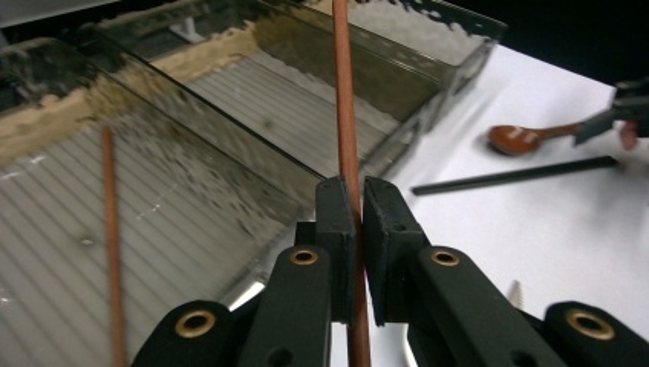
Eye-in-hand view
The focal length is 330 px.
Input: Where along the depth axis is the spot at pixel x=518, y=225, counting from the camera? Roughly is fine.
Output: roughly 0.28 meters
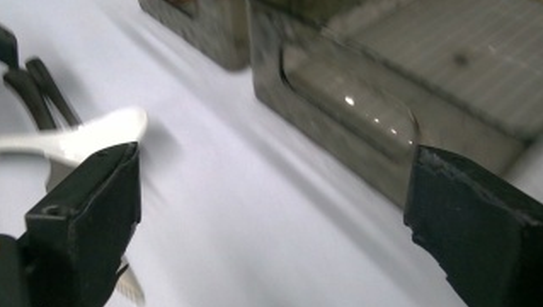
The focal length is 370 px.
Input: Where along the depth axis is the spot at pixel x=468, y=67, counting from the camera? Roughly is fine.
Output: roughly 0.26 meters
